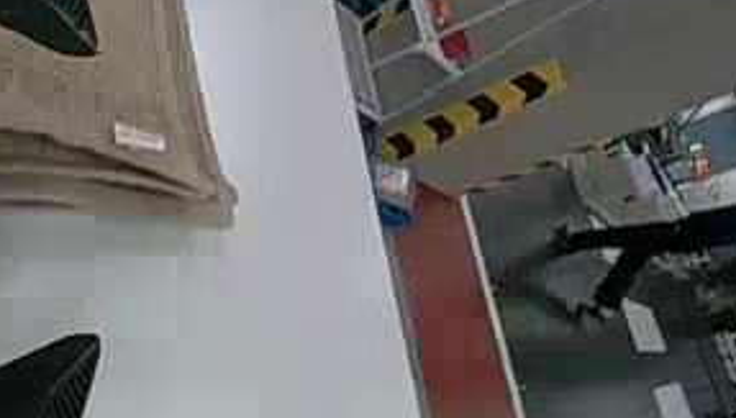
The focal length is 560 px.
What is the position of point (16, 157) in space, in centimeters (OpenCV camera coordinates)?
(-14.7, -2.1, 21.9)

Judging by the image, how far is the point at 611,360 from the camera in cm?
489.8

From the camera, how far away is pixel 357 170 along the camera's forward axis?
1.698ft

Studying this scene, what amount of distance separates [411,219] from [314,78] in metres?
1.80

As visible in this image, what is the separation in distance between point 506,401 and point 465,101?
1.44 meters

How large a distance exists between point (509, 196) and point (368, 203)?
3653mm

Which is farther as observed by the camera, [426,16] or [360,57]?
[360,57]

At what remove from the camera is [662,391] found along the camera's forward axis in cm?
625.7

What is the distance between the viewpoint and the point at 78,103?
0.25m

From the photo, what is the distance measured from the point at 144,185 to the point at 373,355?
0.24 m

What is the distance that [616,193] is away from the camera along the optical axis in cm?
631.9

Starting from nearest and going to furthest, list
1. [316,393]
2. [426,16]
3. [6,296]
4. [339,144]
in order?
[6,296] → [316,393] → [339,144] → [426,16]

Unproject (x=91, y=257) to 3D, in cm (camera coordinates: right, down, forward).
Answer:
(-13.5, 2.4, 26.1)

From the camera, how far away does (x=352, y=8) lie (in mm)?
2726

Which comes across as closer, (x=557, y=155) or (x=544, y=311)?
(x=557, y=155)

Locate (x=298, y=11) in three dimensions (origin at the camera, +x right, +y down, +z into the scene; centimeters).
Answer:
(-6.8, -19.3, 53.3)

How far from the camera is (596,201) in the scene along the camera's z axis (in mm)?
6442

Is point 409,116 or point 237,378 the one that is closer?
point 237,378

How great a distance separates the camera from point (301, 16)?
21.06 inches

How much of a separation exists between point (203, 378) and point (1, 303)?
110 mm

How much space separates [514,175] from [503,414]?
3.760 feet

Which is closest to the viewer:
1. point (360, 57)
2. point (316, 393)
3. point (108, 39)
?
point (108, 39)

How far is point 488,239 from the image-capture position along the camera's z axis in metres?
3.31
